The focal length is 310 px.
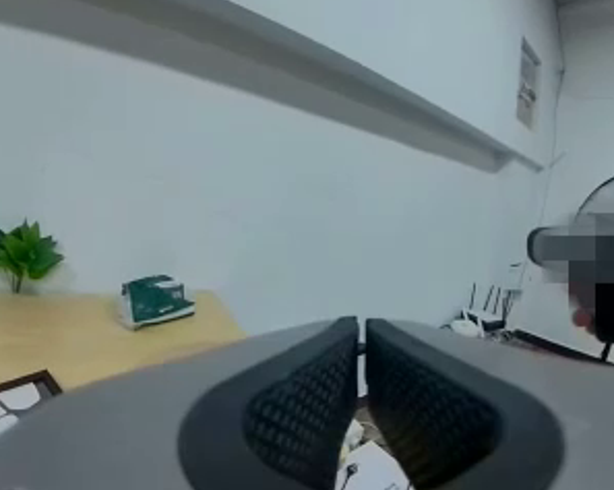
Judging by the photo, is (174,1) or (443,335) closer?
(443,335)

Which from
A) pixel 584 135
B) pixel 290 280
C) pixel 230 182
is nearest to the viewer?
pixel 230 182

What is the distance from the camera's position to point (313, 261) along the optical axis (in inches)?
45.07

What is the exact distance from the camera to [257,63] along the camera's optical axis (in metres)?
0.813

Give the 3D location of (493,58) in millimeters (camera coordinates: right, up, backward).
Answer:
(973, 954, -1252)

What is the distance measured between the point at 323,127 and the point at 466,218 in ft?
3.840

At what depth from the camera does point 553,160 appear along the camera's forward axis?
210.3cm

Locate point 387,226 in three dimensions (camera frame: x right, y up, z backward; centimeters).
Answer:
(34.5, 7.4, -132.3)

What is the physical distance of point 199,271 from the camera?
0.925 meters

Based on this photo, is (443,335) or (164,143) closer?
(443,335)

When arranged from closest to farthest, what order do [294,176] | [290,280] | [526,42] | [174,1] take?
[174,1], [294,176], [290,280], [526,42]

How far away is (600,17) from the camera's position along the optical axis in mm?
1517

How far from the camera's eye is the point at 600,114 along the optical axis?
67.94 inches

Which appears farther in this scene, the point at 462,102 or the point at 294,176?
the point at 462,102

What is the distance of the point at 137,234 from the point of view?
0.800 metres

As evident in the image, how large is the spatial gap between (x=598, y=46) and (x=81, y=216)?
357.2 centimetres

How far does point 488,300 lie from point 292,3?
2217 mm

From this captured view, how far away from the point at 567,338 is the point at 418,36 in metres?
2.620

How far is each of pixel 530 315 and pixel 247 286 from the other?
2512 millimetres

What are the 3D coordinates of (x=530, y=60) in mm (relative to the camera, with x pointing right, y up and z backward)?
(1561, 1238, -1572)

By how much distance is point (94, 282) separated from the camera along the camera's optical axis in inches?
30.43

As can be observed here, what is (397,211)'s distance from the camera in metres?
1.339

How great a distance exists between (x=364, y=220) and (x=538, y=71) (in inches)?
76.04
